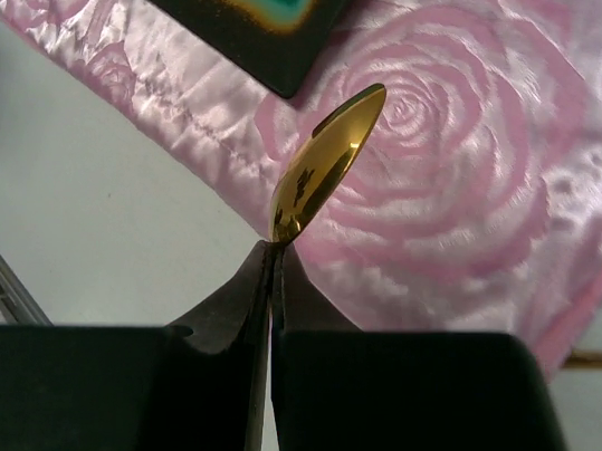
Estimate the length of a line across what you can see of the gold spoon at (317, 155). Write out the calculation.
Real size ≈ 1.5 cm
Edge pixels: (303, 145), (343, 175)
Size in pixels = √((343 − 303)² + (175 − 145)²) = 50 px
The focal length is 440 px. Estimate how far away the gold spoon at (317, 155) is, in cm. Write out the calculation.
Distance = focal length × real size ÷ size in pixels = 440 × 1.5 ÷ 50 = 13.2 cm
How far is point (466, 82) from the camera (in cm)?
20.8
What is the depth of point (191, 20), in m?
0.278
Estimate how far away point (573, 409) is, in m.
0.188
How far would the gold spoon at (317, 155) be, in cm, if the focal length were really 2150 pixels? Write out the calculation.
Distance = focal length × real size ÷ size in pixels = 2150 × 1.5 ÷ 50 = 64.5 cm
